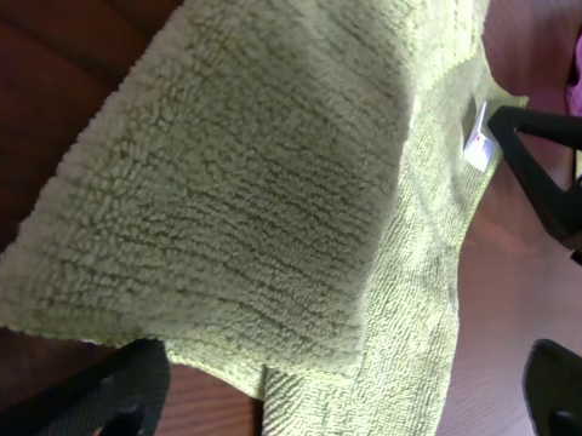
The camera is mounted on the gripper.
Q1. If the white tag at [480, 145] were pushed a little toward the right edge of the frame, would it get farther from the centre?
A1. yes

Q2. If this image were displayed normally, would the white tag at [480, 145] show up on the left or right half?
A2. right

